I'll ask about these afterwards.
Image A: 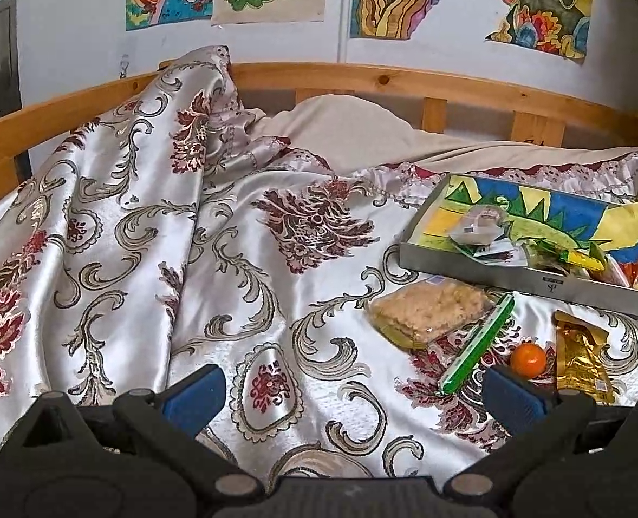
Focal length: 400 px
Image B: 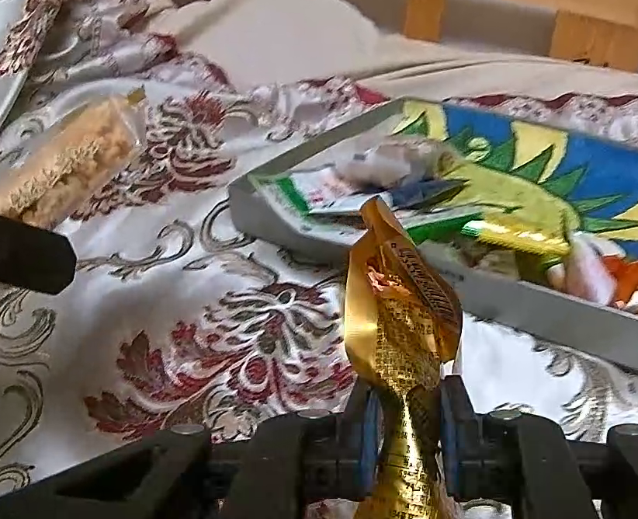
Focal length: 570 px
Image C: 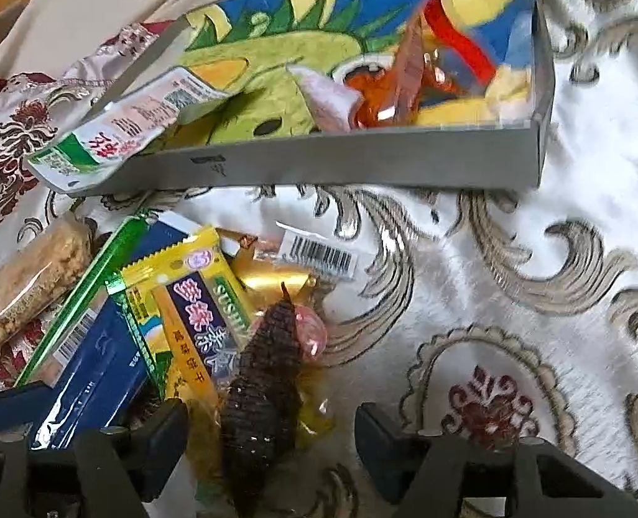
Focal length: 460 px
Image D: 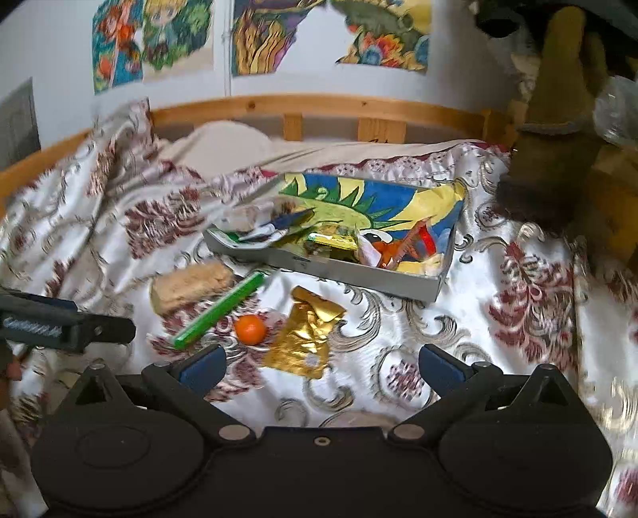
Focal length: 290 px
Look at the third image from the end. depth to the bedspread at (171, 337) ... 309 mm
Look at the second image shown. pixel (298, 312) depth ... 323 mm
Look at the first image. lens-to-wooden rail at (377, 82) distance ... 731 mm
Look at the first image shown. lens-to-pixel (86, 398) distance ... 236 mm
